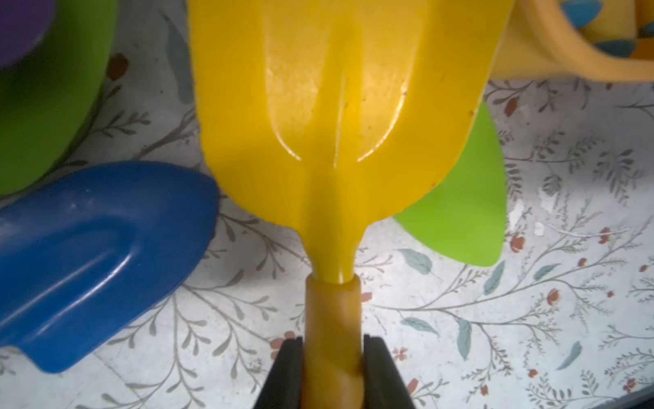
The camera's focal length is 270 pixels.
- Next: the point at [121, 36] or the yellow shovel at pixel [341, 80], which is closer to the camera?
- the yellow shovel at pixel [341, 80]
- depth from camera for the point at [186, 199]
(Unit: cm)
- around 11.4 cm
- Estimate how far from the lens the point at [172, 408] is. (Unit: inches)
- around 5.2 in
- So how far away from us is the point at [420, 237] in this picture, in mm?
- around 140 mm
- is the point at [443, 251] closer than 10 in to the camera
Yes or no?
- yes
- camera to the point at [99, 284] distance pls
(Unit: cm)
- around 11.1 cm
